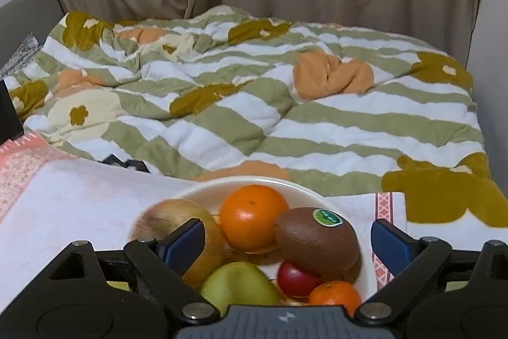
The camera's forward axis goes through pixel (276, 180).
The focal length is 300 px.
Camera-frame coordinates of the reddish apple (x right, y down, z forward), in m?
(0.008, 0.096, 0.204)
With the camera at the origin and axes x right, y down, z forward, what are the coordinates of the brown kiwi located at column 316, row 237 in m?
(0.020, 0.057, 0.192)
